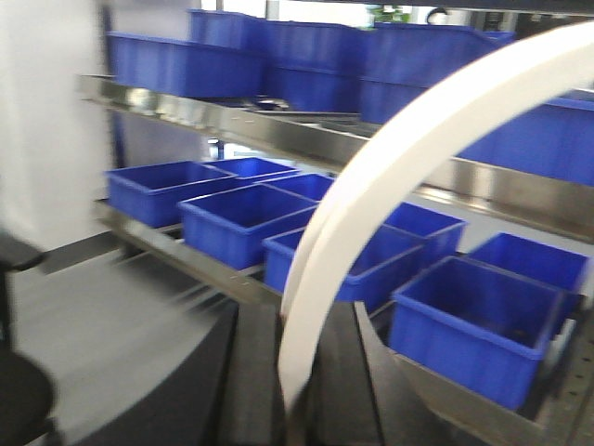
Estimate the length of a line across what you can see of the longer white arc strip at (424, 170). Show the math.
Real size ≈ 7.3 cm
Edges: (285, 326), (550, 32)
Size in the image = √((550 − 285)² + (326 − 32)²) = 396 px
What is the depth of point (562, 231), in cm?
83.6
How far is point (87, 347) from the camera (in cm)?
172.3
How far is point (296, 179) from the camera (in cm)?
223.9
